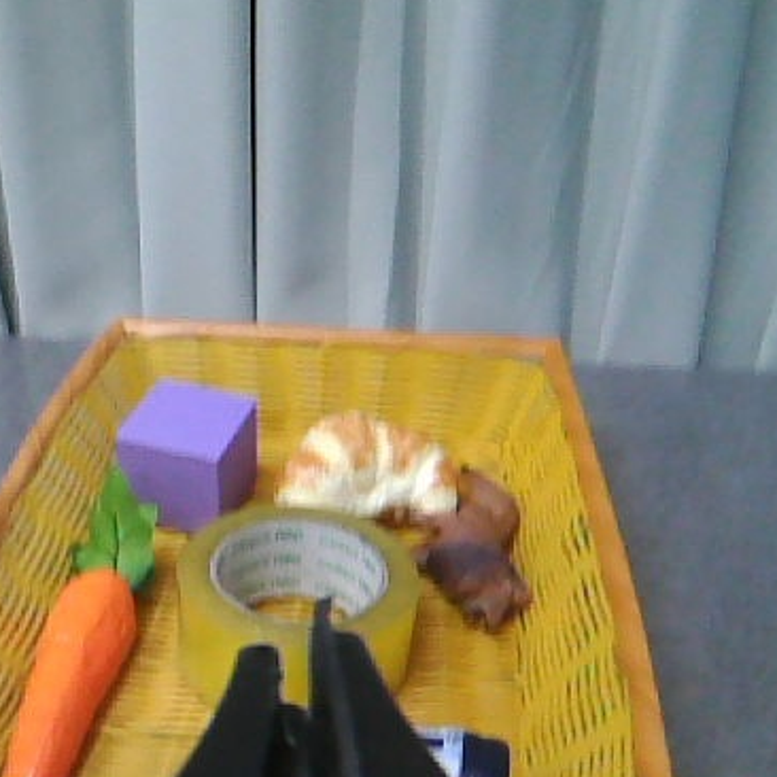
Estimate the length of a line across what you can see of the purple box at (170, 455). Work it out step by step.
True span ≈ 7.9 cm
Endpoints: (117, 455), (255, 455)
Apparent span = 255 - 117 = 138 px
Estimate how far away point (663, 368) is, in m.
0.780
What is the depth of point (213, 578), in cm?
46.9
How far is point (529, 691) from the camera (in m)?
0.474
